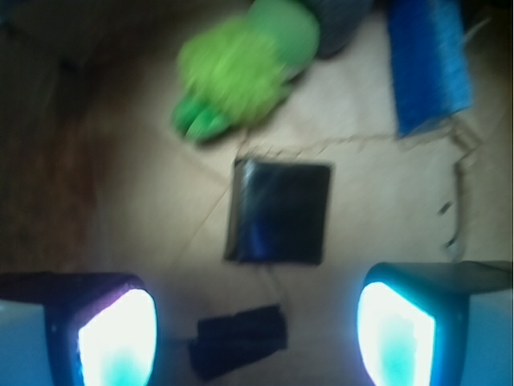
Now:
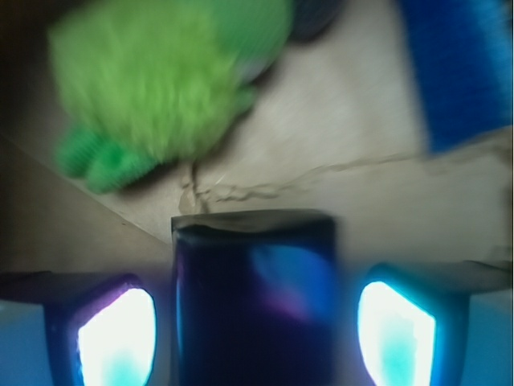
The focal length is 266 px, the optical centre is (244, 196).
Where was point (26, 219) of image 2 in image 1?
[131, 157]
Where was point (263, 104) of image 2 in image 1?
[295, 96]
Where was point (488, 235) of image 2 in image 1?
[441, 194]
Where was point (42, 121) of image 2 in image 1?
[149, 94]
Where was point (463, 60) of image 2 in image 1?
[420, 75]
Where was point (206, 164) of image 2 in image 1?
[256, 131]
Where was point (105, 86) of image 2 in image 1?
[217, 74]
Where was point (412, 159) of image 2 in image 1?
[389, 138]
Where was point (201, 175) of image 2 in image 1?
[251, 137]
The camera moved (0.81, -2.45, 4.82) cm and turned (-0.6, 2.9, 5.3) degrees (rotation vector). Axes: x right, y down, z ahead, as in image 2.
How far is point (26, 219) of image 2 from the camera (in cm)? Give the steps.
Match in image 1: (131, 157)
Lens distortion: too large to triangulate
Depth by eye ≈ 8.8 cm
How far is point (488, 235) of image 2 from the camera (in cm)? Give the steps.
Match in image 1: (441, 194)
Lens distortion: too large to triangulate
Depth by eye ≈ 8.2 cm
